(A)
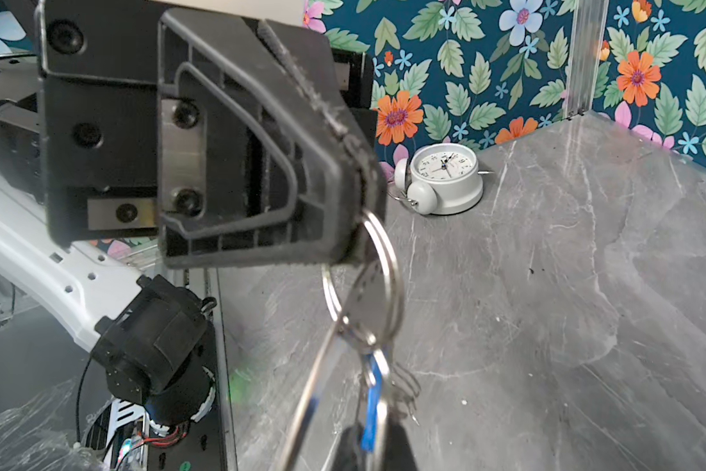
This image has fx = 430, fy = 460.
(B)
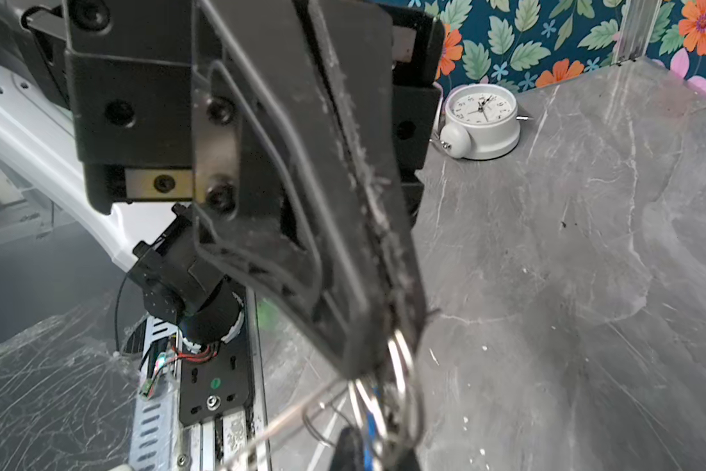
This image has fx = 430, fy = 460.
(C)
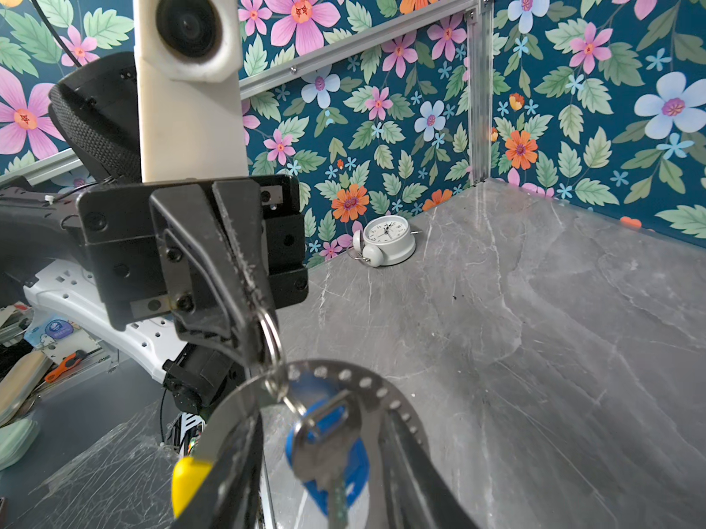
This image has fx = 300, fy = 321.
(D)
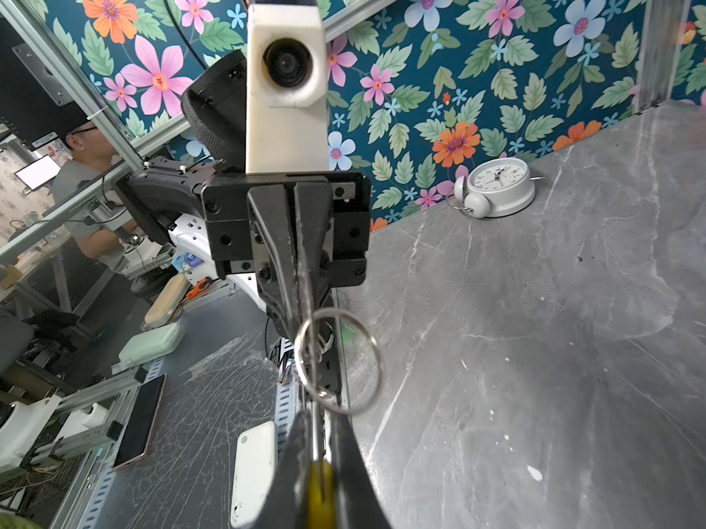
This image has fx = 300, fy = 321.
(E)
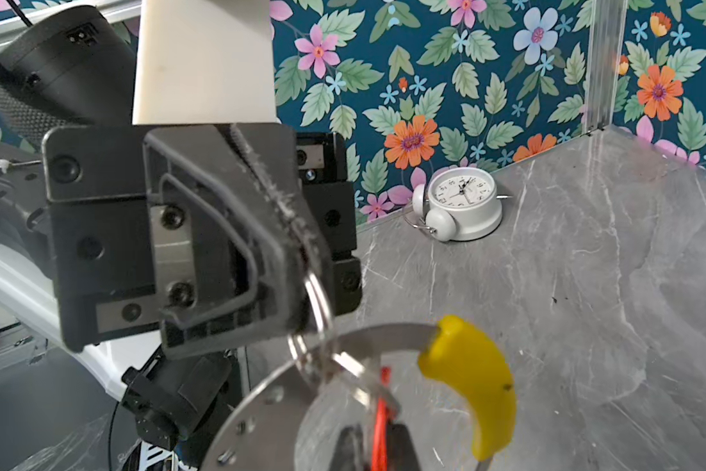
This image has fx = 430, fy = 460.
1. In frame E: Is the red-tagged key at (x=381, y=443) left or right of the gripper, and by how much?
Right by 3mm.
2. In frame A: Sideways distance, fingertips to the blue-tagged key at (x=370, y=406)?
Right by 1mm.
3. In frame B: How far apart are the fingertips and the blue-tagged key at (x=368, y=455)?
23mm.
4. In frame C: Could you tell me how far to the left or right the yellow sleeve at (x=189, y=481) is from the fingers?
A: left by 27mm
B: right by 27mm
A
